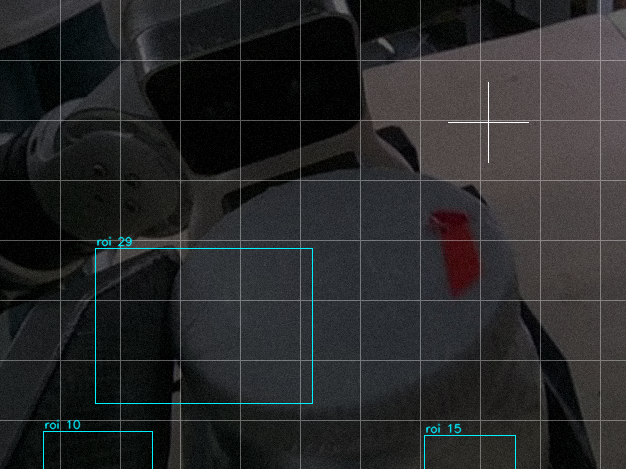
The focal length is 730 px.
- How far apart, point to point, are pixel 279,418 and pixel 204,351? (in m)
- Approximately 0.012 meters
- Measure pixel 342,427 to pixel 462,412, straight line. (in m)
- Approximately 0.014 meters
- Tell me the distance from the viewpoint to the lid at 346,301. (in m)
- Approximately 0.088 meters
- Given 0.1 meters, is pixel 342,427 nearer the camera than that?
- Yep
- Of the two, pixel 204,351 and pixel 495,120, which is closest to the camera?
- Pixel 204,351
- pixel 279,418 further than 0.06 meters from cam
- Yep
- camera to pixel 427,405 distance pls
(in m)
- Approximately 0.086 meters
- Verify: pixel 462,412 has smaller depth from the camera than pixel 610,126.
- Yep
